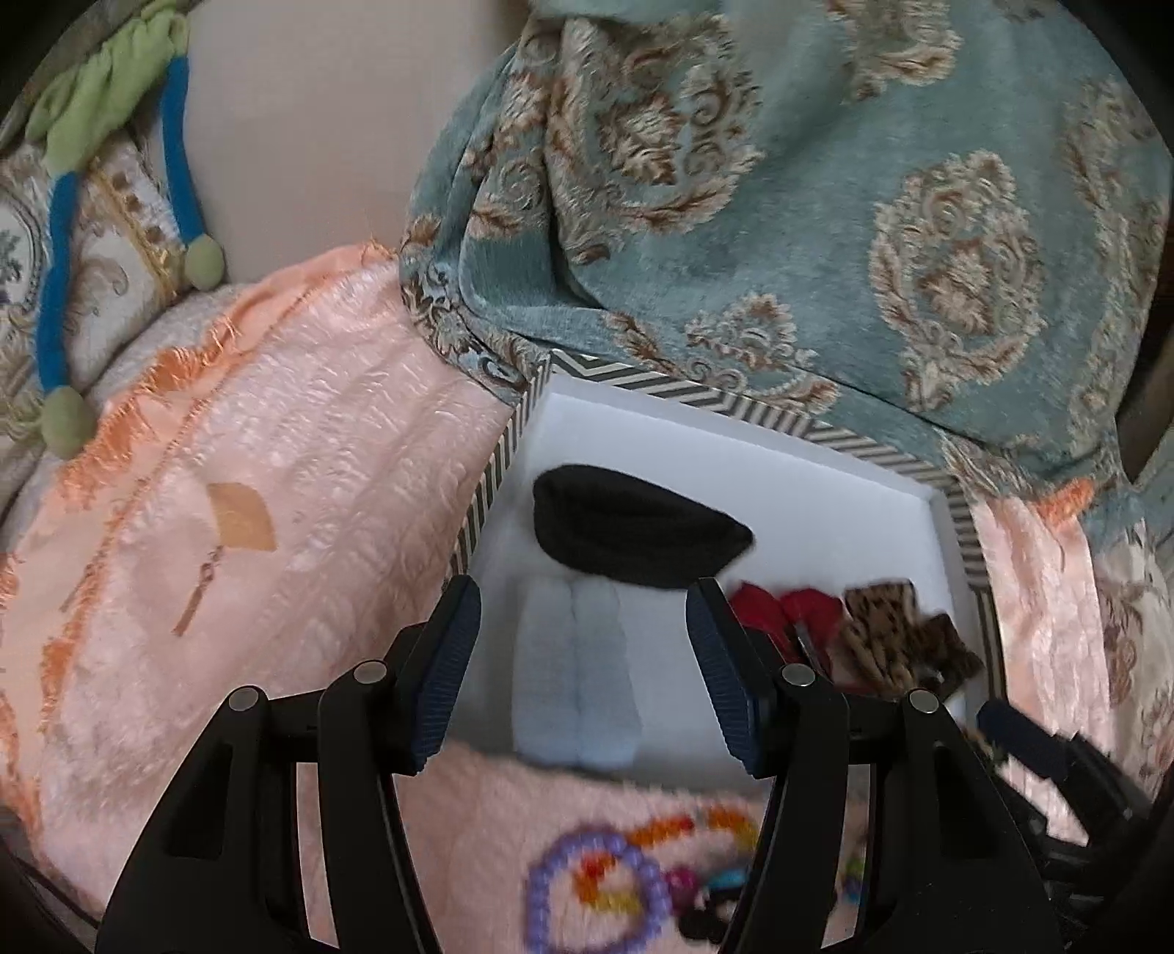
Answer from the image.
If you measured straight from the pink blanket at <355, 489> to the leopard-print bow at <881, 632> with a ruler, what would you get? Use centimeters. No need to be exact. 30 centimeters
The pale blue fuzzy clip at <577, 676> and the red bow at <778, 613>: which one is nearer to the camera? The pale blue fuzzy clip
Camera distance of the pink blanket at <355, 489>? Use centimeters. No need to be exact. 24 centimeters
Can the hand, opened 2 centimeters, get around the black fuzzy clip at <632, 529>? Nope
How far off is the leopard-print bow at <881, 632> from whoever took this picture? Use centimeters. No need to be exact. 19 centimeters
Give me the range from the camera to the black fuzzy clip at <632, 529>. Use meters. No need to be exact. 0.20 meters
